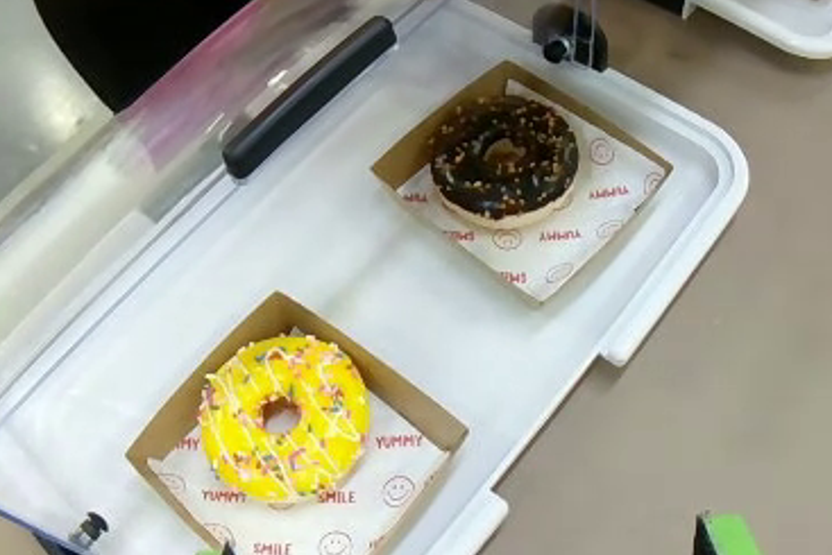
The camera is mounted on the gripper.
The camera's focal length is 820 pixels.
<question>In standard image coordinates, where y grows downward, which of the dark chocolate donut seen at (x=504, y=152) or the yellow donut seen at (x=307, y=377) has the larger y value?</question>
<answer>The yellow donut</answer>
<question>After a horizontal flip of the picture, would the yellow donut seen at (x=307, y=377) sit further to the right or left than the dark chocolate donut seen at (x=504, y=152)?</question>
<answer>Right</answer>
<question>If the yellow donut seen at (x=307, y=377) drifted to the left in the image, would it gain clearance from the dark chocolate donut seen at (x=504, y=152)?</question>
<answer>Yes</answer>
